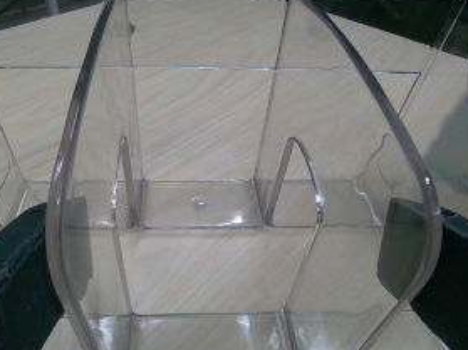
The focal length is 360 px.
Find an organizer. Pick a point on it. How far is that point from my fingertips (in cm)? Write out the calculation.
Where the fingertips would meet: at (234, 211), depth ≈ 11.2 cm
Organizer: at (227, 223), depth ≈ 22.8 cm
Forward = object depth − fingertip depth = 22.8 − 11.2 = 11.6 cm
Right of the fingertips ≈ 0.7 cm
Down from the fingertips ≈ 1.4 cm
Total distance = √(forward² + right² + down²) = √(11.6² + 0.7² + 1.4²) = 11.7 cm
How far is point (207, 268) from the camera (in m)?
0.205
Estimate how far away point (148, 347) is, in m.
0.174
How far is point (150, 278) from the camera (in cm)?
20.0
